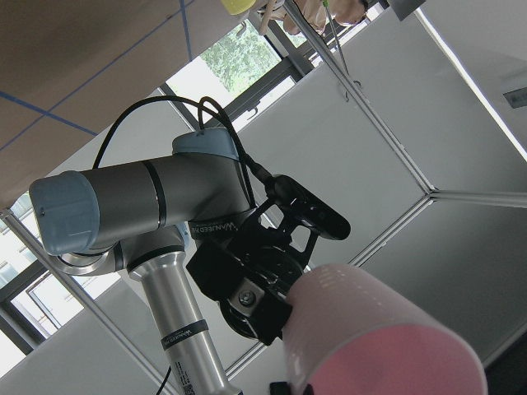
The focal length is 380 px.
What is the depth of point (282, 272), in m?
0.37
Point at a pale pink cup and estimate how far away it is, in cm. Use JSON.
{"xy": [389, 357], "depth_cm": 17.5}
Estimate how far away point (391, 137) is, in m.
1.40
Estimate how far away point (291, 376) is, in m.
0.16
